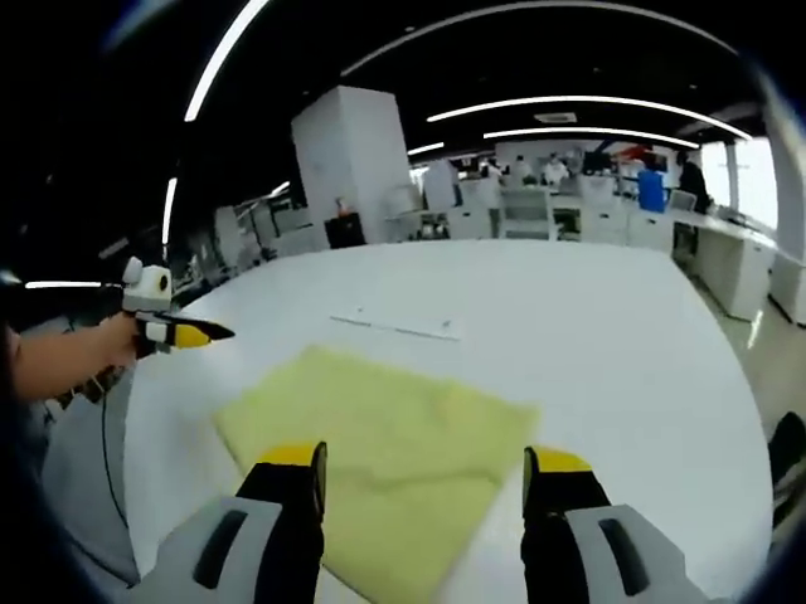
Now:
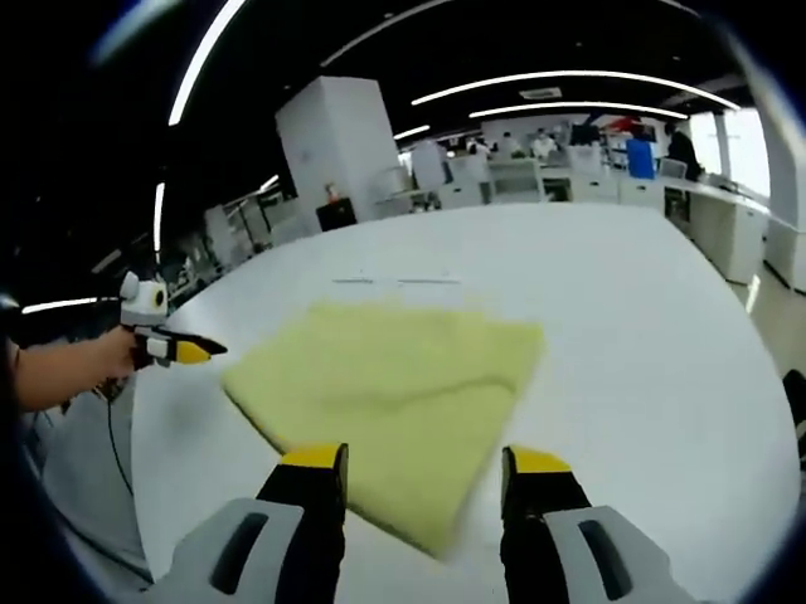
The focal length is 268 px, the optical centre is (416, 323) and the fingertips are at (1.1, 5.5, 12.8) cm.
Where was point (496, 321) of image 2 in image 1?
[490, 395]
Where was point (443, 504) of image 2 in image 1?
[415, 588]
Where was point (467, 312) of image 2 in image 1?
[461, 382]
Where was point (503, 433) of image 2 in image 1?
[478, 531]
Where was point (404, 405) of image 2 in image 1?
[389, 490]
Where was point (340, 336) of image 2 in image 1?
[332, 392]
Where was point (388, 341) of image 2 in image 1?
[379, 407]
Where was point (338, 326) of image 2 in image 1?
[331, 378]
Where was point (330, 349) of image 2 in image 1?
[321, 406]
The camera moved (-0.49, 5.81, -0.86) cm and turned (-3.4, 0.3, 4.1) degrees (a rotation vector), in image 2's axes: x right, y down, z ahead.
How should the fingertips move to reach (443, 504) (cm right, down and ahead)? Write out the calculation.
In image 1: (415, 588)
Lens distortion: too large to triangulate
Depth ≈ 12.7 cm
Right of the camera ≈ 1.5 cm
Down from the camera ≈ 10.3 cm
Offset = (right, down, depth) - fingertips = (1.5, 10.3, 12.7) - (1.1, 5.5, 12.8) = (0.4, 4.8, -0.1) cm
Would the fingertips close on that exact spot? no
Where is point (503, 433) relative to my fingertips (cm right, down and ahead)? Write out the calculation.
In image 1: (478, 531)
Lens distortion: too large to triangulate
Depth ≈ 16.4 cm
Right of the camera ≈ 5.9 cm
Down from the camera ≈ 7.5 cm
Offset = (right, down, depth) - fingertips = (5.9, 7.5, 16.4) - (1.1, 5.5, 12.8) = (4.8, 2.0, 3.6) cm
Would the fingertips close on that exact spot? no
